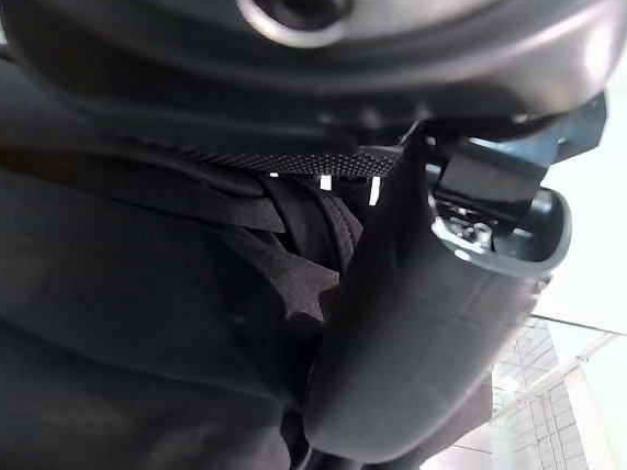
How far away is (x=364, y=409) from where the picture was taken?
79 millimetres

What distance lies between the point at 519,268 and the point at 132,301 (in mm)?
88

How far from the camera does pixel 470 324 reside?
6.6cm

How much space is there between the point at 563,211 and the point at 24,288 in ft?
0.392

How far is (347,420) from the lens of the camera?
8.0 centimetres

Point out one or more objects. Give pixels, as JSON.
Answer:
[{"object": "cloth", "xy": [136, 324]}]

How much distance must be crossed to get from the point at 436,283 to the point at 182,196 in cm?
7.2

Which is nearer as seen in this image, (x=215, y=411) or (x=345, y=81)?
(x=345, y=81)

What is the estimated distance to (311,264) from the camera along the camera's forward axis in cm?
11.0

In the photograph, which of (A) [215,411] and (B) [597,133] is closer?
(B) [597,133]

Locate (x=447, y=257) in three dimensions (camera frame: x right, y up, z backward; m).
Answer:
(0.025, -0.004, -0.061)

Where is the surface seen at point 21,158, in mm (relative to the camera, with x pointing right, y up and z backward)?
(-74, 19, -90)

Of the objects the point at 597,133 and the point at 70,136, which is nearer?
the point at 597,133

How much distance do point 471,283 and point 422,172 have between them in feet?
0.077

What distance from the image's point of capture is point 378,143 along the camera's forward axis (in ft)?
0.231

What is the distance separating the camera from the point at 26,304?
78 mm

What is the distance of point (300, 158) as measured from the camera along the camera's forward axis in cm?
9.3

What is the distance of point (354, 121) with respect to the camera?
59mm
